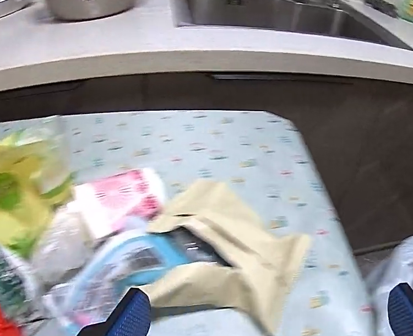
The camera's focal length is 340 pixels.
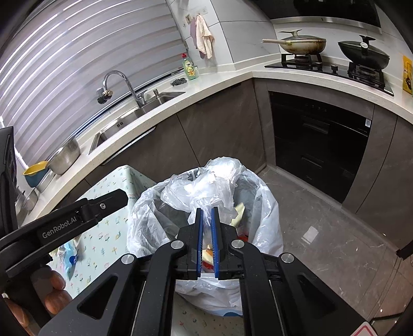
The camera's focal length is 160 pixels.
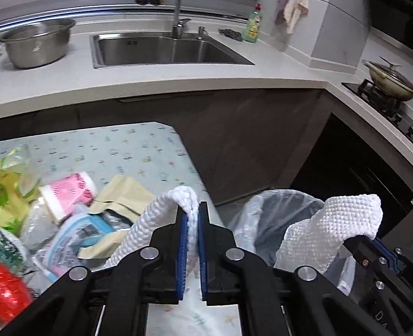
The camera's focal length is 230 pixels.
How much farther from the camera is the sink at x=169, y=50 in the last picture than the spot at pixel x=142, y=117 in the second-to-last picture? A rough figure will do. 0.32 m
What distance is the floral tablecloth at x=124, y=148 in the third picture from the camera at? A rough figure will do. approximately 0.46 m
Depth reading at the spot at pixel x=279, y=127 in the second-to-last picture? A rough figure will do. approximately 0.90 m
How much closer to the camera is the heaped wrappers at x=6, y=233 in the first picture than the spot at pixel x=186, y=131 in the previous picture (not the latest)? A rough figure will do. 0.43 m
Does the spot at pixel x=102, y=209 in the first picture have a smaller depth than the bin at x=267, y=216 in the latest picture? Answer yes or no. yes
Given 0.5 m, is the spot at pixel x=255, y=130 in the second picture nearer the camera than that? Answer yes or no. no
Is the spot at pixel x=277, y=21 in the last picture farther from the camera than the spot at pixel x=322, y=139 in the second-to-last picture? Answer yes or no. yes
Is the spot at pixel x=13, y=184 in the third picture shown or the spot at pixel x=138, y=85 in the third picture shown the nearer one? the spot at pixel x=13, y=184 in the third picture shown
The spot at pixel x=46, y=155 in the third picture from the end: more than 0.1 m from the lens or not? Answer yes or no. yes
